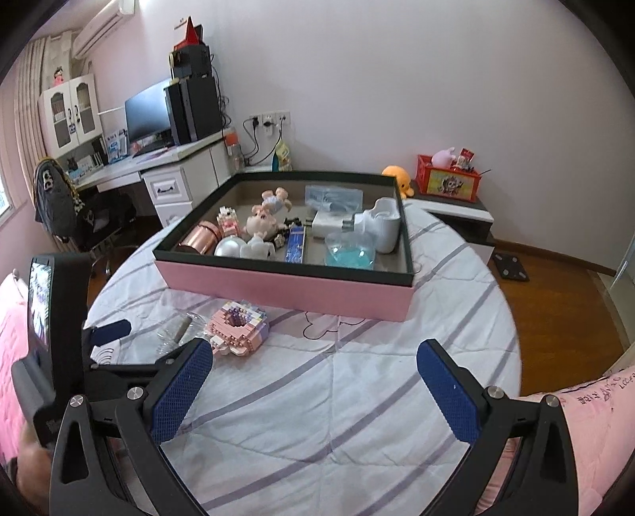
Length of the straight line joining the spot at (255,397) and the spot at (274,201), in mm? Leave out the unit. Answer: 237
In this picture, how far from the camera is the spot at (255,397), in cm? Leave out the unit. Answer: 17.6
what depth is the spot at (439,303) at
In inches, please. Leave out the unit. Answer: 9.2
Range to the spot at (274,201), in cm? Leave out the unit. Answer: 31.1
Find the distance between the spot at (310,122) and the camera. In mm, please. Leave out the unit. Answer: 1196
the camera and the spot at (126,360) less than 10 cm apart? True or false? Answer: False
